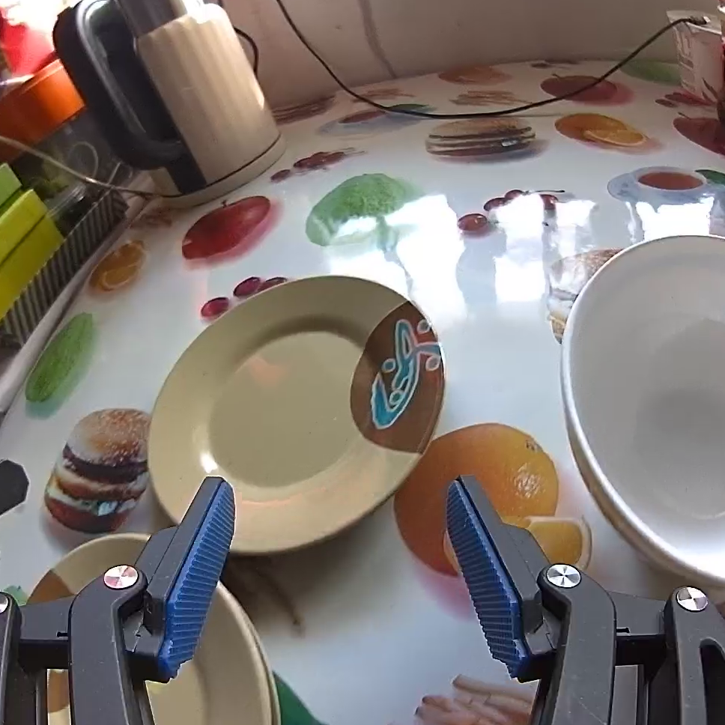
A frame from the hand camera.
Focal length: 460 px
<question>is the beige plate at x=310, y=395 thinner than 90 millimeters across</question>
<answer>no</answer>
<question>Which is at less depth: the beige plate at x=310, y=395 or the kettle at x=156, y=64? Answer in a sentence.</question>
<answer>The beige plate is closer.</answer>
